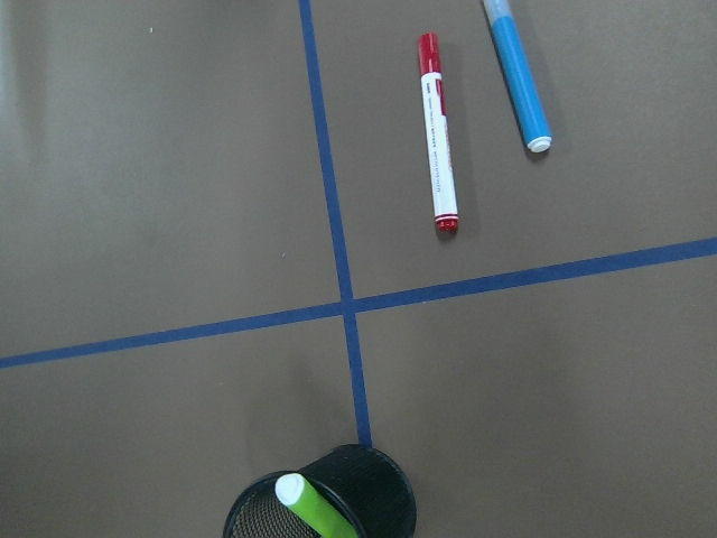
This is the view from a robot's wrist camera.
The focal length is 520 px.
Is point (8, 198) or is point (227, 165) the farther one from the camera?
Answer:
That's point (8, 198).
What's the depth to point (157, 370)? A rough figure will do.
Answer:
44 cm.
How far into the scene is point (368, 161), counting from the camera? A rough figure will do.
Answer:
It's 39 cm away.
